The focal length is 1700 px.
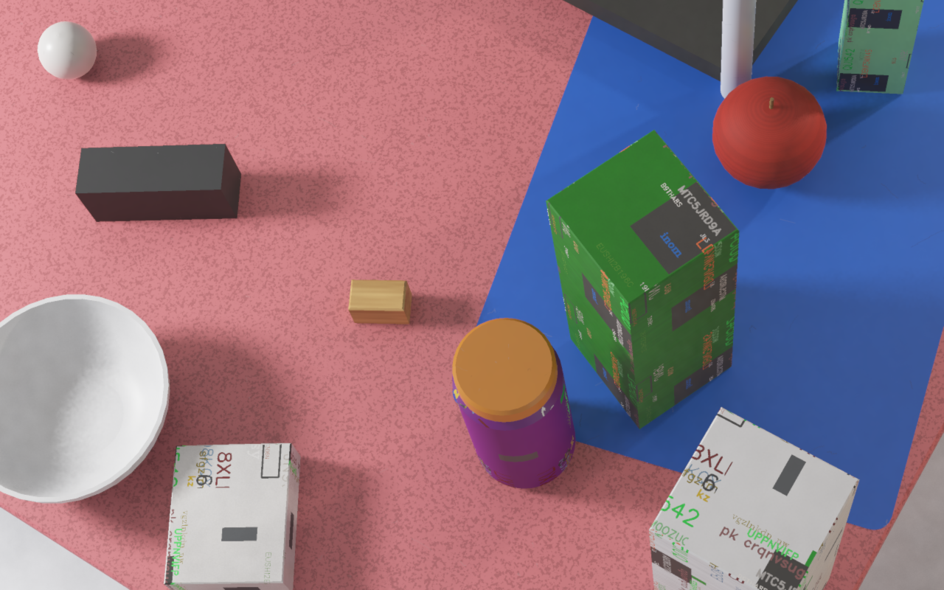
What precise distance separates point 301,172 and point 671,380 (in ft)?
0.991

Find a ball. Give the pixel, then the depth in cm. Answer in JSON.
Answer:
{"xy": [67, 50], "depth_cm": 116.0}

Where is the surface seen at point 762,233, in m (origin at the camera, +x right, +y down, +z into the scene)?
(0.186, -0.039, 1.084)

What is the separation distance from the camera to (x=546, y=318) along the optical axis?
1079 millimetres

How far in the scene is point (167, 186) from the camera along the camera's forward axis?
1101 millimetres

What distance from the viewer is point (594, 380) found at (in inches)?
41.70

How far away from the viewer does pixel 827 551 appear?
857 millimetres

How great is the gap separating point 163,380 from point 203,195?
0.434 feet

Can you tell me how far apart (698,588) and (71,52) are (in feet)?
1.909

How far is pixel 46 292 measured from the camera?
3.707 feet

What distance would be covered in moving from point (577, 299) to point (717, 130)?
0.169 meters

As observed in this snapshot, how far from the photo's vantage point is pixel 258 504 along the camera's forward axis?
40.32 inches

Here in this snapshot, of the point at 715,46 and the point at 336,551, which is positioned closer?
the point at 336,551

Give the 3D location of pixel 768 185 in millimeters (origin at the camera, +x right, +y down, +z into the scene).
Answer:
(186, -69, 1065)

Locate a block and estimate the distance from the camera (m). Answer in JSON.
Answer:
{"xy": [158, 183], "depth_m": 1.102}

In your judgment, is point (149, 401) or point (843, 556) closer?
point (843, 556)

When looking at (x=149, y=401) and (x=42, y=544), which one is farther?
(x=42, y=544)

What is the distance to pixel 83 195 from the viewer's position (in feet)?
3.638

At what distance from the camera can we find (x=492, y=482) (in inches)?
41.00
